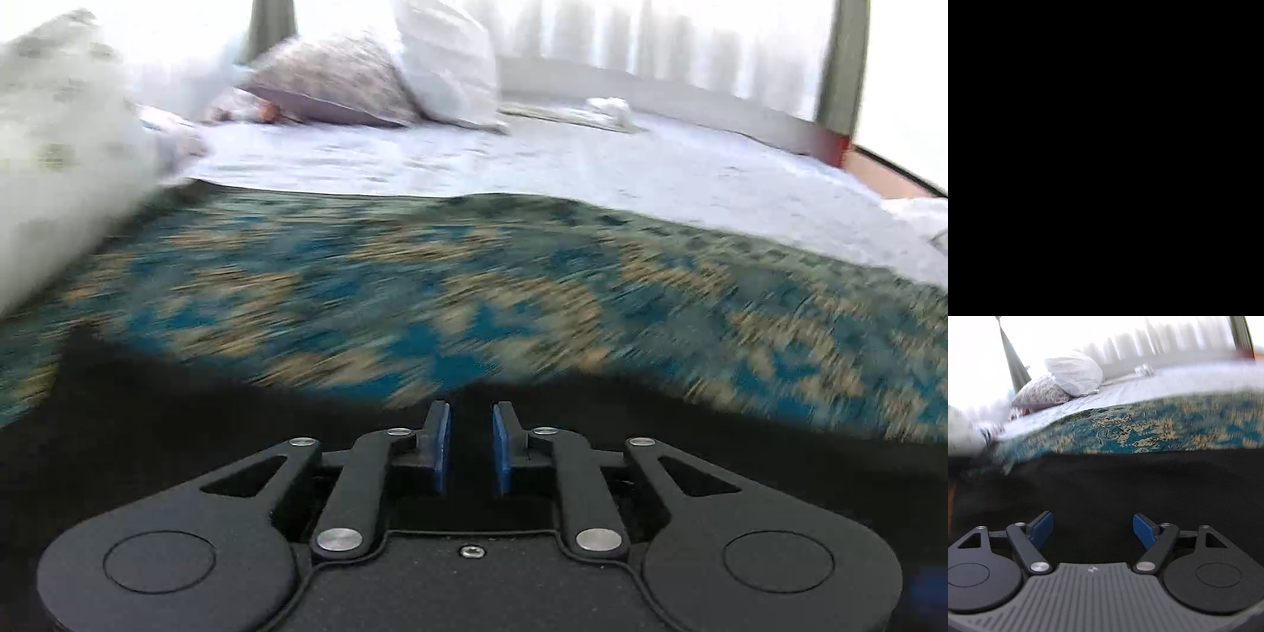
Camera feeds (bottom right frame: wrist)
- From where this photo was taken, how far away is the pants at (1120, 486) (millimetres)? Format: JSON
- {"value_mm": 219}
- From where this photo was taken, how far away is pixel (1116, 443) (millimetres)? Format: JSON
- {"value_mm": 333}
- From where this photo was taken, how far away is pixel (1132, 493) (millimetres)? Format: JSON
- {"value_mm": 205}
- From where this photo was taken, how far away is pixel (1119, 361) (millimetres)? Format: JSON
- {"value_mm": 1393}
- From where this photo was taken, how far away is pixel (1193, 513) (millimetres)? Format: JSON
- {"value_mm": 155}
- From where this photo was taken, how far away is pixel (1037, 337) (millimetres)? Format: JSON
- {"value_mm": 1342}
